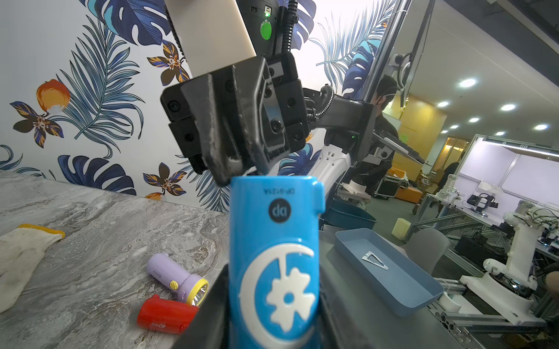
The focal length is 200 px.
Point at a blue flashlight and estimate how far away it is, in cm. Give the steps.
Position in the image: (273, 272)
Endpoints: (229, 262), (319, 264)
Apparent size = √((319 − 229)² + (264 − 262)²) = 90 px
Actual size ≈ 3.0 cm
Depth = focal length × actual size ÷ apparent size = 200 × 3.0 ÷ 90 = 6.7 cm
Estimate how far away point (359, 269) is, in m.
0.562
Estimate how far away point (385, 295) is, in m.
0.489
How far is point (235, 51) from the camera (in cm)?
13.5
